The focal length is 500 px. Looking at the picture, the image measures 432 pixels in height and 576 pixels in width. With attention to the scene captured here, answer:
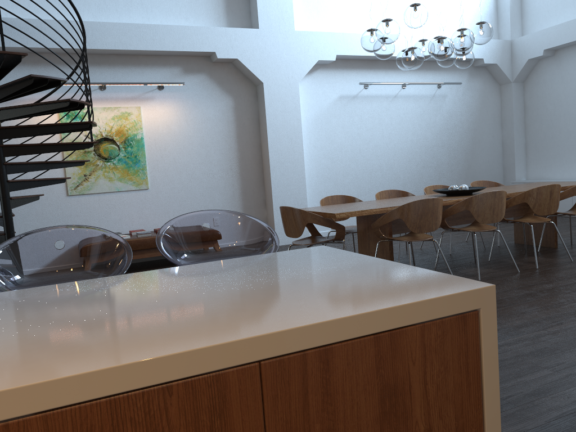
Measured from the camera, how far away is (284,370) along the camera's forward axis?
100cm

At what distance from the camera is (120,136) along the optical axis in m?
7.15

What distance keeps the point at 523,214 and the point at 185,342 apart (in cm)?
605

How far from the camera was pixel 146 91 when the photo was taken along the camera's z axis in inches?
286

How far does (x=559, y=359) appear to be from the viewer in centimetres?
282

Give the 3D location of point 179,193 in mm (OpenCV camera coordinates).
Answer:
(-1638, -336, 7544)

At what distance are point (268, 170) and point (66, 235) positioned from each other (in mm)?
5870

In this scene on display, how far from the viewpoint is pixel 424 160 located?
9336mm

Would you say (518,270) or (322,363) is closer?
(322,363)

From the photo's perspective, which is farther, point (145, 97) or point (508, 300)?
point (145, 97)

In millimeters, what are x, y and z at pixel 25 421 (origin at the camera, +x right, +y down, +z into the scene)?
(-429, 335, 814)

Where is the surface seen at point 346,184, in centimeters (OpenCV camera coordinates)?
(102, -54, 870)

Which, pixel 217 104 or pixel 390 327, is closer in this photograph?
pixel 390 327

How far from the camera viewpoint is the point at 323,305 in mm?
1147

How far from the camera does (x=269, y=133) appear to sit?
775cm

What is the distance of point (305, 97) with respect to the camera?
8293 millimetres

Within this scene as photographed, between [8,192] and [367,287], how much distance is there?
16.9ft

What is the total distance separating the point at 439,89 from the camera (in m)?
9.39

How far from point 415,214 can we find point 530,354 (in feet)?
5.82

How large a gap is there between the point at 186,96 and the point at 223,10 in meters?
1.46

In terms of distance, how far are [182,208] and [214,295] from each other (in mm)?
6409

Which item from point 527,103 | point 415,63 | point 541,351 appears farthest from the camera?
point 527,103

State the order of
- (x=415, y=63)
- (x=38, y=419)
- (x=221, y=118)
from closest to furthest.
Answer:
(x=38, y=419) < (x=415, y=63) < (x=221, y=118)
